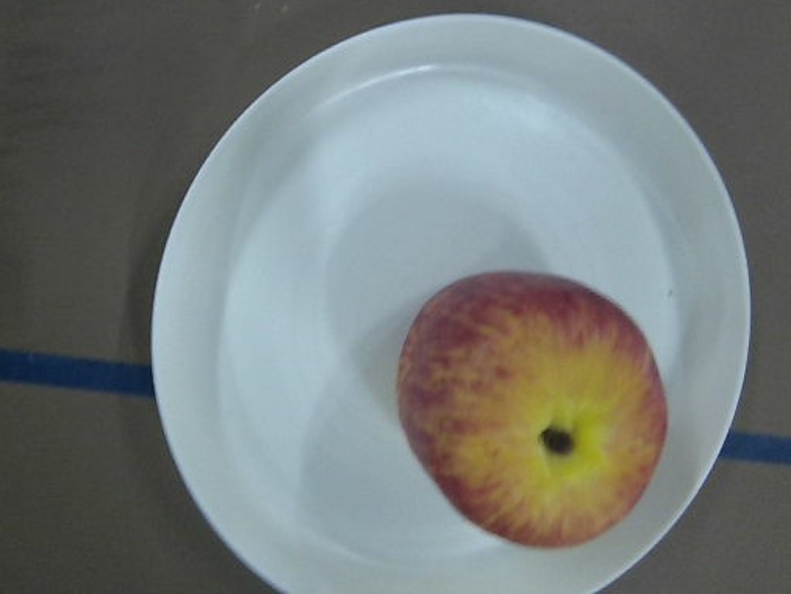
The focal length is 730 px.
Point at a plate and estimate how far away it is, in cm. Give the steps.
Location: (338, 314)
Edges: (153, 304), (749, 304)
Size in pixels = 749 - 153 = 596 px
Actual size: about 19.8 cm
Distance = focal length * actual size / size in pixels = 730 * 19.8 / 596 = 24.3 cm
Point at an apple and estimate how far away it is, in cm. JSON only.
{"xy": [532, 408], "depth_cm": 20.8}
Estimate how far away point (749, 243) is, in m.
0.249
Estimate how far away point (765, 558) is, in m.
0.251
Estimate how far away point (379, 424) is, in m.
0.232
